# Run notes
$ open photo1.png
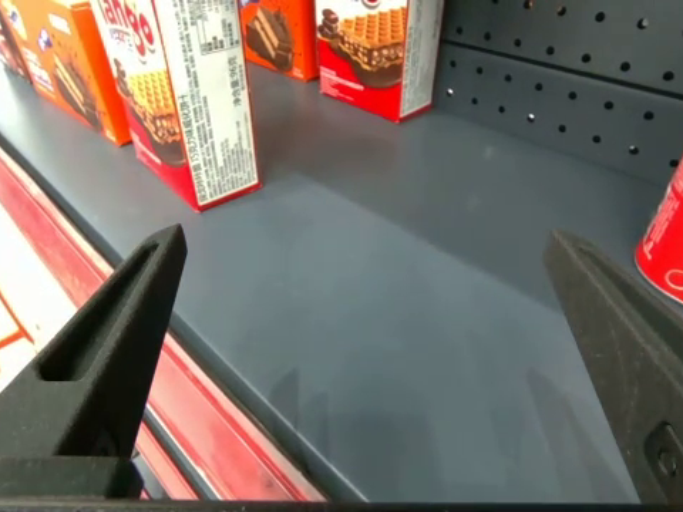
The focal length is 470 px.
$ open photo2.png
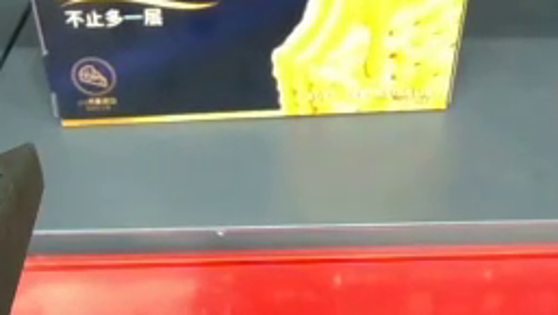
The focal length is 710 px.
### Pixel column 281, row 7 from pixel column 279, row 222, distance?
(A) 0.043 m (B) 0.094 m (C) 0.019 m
(B)

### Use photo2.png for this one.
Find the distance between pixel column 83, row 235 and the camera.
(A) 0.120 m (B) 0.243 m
(B)

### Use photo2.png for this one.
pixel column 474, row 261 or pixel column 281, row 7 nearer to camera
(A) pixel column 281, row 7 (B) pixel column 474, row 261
(B)

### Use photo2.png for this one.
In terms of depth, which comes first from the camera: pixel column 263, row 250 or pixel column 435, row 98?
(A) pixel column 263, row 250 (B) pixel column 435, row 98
(A)

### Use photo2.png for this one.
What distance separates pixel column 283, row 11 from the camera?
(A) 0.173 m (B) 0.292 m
(B)

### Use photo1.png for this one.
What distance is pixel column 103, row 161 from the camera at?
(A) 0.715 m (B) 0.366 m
(B)

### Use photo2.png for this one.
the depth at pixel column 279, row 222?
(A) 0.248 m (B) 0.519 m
(A)

